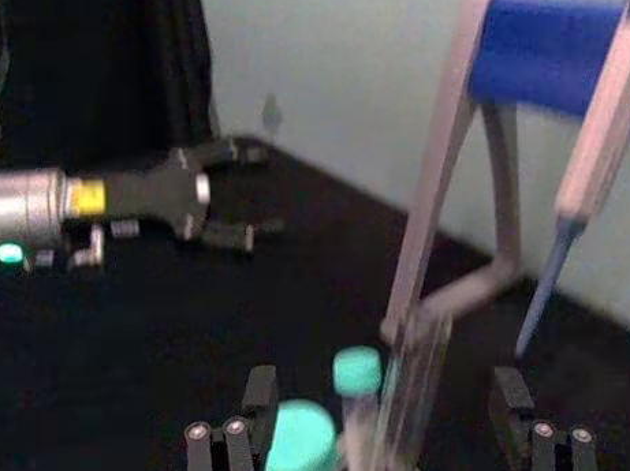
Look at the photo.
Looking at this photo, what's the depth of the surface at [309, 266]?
Approximately 55.7 cm
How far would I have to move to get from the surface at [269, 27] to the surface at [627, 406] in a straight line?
Approximately 66.6 cm
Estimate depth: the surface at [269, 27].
Approximately 78.9 cm
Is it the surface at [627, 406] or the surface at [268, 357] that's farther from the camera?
The surface at [268, 357]
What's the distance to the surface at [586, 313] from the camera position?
Approximately 46.4 cm
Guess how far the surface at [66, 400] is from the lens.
Approximately 40.9 cm
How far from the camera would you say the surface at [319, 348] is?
Approximately 44.6 cm
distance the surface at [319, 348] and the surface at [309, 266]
Approximately 12.6 cm
